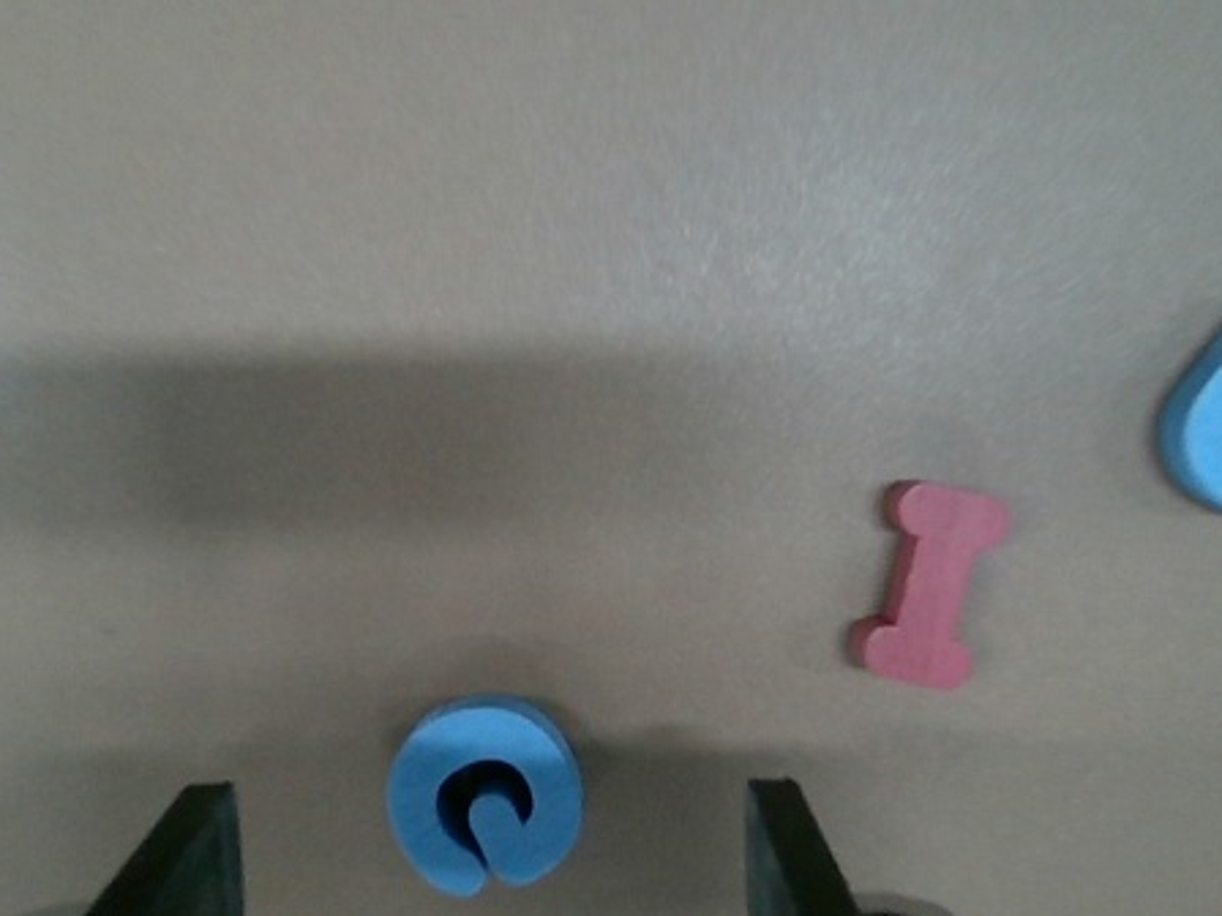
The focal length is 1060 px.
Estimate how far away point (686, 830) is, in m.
0.180
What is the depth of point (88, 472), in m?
0.176
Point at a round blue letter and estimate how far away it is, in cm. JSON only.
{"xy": [486, 797], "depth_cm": 17.2}
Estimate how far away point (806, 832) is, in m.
0.133
